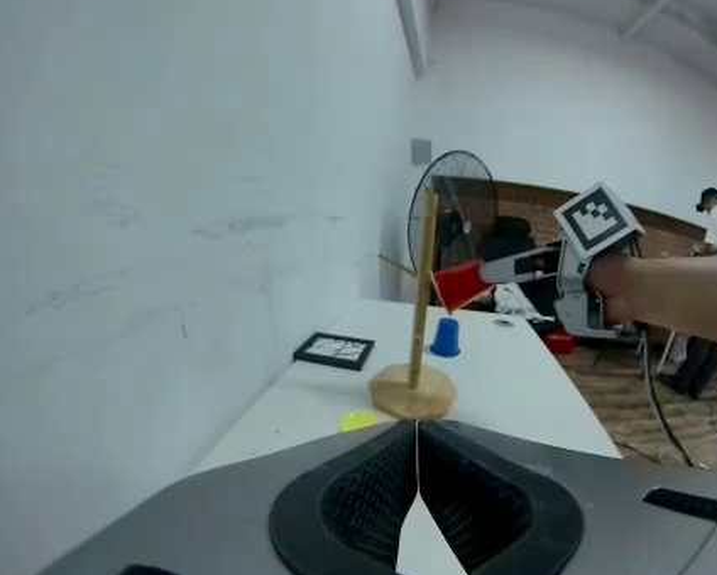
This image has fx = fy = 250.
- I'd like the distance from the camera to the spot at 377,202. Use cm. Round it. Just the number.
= 107
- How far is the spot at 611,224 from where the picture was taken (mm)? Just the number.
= 171
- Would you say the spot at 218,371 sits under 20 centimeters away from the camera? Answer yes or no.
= No
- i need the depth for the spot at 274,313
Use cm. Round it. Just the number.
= 48
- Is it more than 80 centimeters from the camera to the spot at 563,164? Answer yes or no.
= Yes
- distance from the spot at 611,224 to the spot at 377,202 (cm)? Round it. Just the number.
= 96
